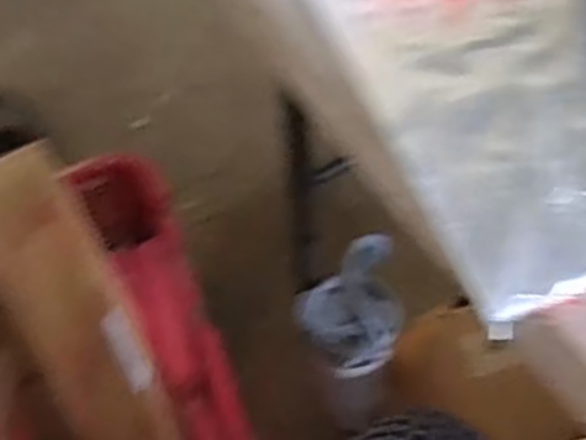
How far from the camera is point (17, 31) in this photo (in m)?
1.762

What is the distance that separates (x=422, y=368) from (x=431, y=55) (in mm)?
547

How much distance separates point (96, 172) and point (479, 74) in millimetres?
643

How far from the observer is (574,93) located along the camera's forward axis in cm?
43.7

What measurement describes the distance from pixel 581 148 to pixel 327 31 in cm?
15.1

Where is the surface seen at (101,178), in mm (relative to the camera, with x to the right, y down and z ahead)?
(-228, -50, 1002)

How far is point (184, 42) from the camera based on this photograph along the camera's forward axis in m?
1.492

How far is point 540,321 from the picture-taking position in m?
0.378

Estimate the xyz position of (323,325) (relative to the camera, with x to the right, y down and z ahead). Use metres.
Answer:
(0.033, 0.114, 0.918)

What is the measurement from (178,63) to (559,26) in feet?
3.625

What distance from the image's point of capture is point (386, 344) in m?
0.864

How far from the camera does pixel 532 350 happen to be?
1.246 ft

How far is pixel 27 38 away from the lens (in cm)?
177.0

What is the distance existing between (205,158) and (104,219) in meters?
0.504

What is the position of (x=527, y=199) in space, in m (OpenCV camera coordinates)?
(0.113, -0.010, 0.404)

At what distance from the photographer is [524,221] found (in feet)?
1.303

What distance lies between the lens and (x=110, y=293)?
83.1 cm
